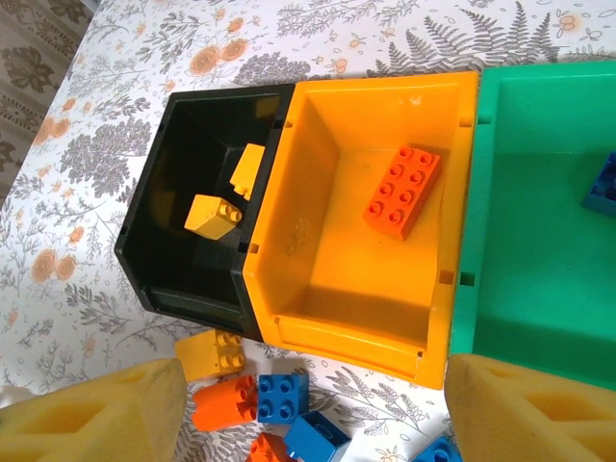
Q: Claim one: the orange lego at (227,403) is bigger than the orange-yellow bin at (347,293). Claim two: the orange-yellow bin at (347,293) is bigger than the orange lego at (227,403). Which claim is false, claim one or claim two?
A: claim one
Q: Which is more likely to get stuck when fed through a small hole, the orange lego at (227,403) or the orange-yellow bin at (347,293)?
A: the orange-yellow bin
